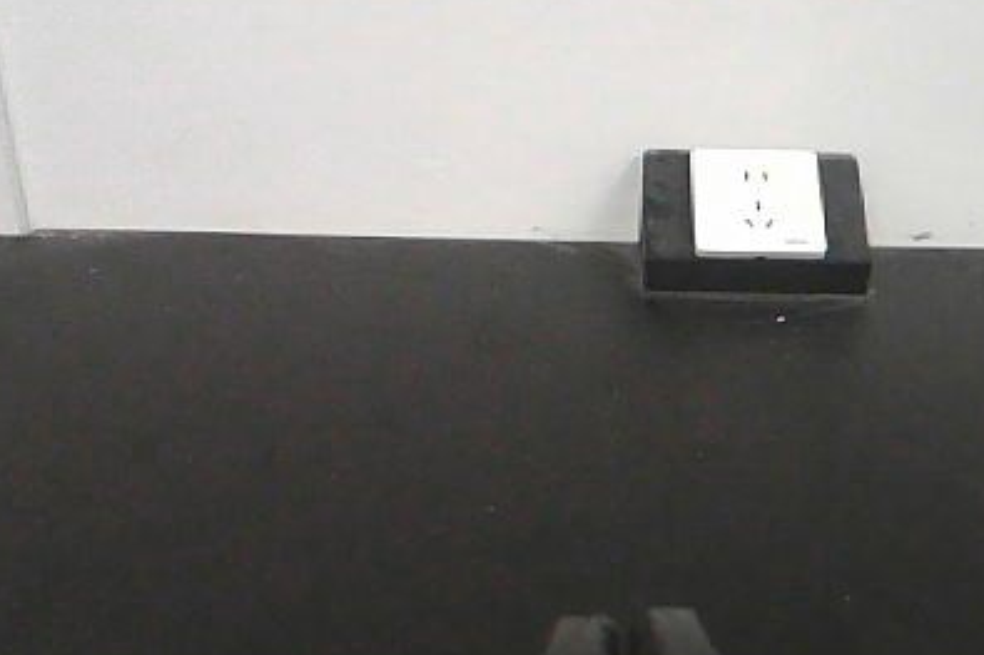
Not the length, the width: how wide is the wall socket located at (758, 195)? 8.4cm
